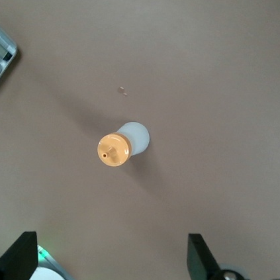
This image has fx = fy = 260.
[INFO] distance from camera to the point at (6,264) (mm): 111
[INFO] depth to the point at (147,192) (mm): 578
[INFO] the point at (34,197) / the point at (6,264) distance (mm): 570
[INFO] 3D dist the point at (147,192) to the point at (178,146) (mm): 128
[INFO] closest to lens, the point at (178,146) or the point at (34,197): point at (178,146)
[INFO] the point at (30,63) range from camera (mm): 586
[INFO] viewer distance to the point at (143,94) (mm): 549
